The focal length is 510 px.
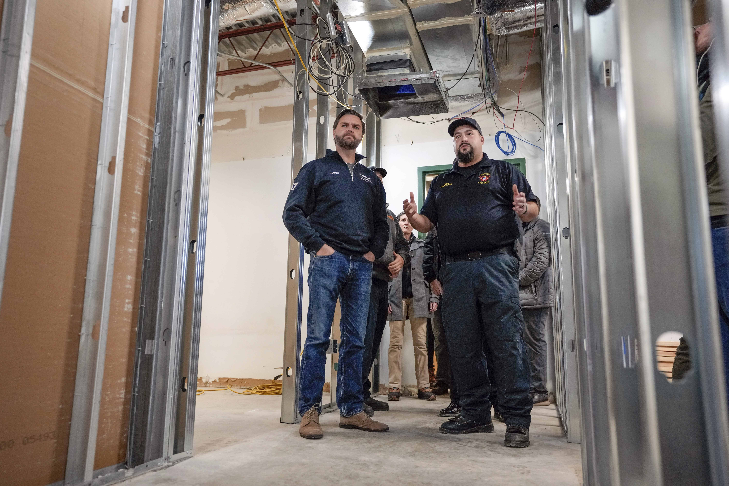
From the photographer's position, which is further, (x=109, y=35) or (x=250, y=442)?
(x=250, y=442)

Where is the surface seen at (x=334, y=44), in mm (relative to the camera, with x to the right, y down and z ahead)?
(-214, -1429, 3652)

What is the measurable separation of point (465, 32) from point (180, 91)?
7.28 feet

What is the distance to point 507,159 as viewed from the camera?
188 inches

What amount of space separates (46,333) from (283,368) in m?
1.66

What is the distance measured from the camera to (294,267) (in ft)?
10.5

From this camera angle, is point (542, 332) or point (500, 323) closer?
point (500, 323)

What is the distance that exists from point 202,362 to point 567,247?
405 cm

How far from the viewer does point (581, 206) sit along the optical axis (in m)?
0.92

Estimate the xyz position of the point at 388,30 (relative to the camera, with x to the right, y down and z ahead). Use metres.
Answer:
(0.17, -1.46, 3.50)

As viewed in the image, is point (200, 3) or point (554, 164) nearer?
point (200, 3)

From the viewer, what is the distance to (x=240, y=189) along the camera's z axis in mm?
5512

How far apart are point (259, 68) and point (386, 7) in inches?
118

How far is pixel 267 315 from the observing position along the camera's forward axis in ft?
17.1

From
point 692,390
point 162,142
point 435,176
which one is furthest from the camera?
point 435,176

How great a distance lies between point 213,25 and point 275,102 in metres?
3.39

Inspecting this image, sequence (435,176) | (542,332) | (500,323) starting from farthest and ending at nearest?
(435,176) > (542,332) > (500,323)

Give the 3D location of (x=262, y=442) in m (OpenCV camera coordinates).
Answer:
(-0.49, 0.96, 2.44)

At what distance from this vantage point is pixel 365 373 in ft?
11.3

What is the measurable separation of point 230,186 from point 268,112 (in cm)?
94

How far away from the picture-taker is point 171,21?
7.20 ft

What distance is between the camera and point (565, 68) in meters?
1.41

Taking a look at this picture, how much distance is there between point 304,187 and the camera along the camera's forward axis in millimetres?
2818
